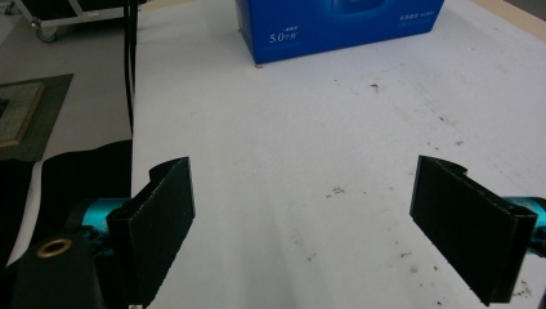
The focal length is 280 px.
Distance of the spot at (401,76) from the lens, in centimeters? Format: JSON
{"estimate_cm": 31.5}
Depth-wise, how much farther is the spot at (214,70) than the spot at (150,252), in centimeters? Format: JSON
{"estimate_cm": 26.5}
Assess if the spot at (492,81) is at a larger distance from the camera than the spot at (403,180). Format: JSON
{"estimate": true}
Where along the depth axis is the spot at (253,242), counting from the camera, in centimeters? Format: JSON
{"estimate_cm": 20.2}
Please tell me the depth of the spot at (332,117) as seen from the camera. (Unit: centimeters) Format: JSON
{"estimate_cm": 27.8}
